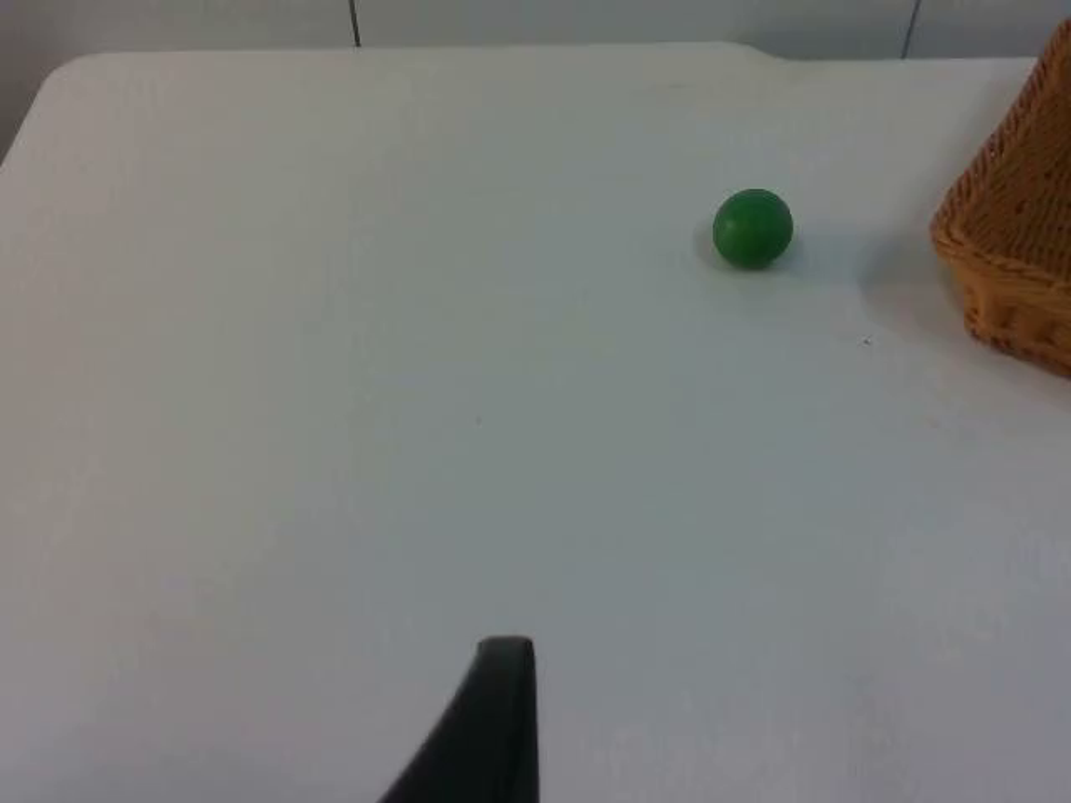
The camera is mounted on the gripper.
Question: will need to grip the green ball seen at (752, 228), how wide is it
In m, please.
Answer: 0.04 m

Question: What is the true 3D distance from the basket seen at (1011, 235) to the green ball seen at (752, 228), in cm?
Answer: 15 cm

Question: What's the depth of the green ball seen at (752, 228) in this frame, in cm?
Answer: 57 cm

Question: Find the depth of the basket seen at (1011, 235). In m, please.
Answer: 0.58 m

